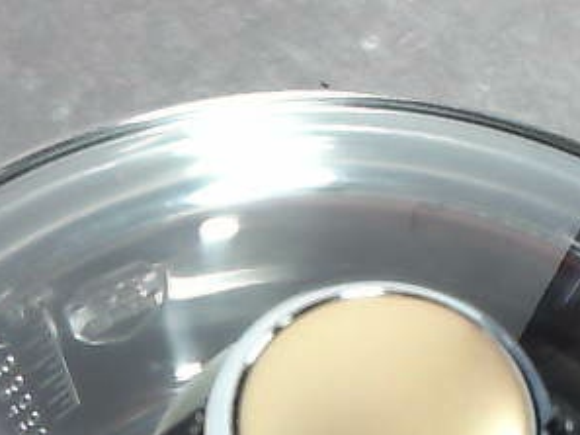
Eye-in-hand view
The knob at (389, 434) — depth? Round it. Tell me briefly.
Maybe 4 inches.
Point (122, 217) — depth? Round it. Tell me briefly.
Maybe 8 inches.
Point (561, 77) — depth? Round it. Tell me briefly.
Maybe 18 inches.
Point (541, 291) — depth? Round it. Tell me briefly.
Maybe 8 inches.
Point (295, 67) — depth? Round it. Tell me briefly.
Maybe 18 inches.
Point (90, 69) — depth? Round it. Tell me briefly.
Maybe 18 inches.
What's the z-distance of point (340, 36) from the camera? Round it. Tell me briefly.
Estimated at 18 inches.
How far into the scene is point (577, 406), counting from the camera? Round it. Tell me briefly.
Approximately 8 inches.
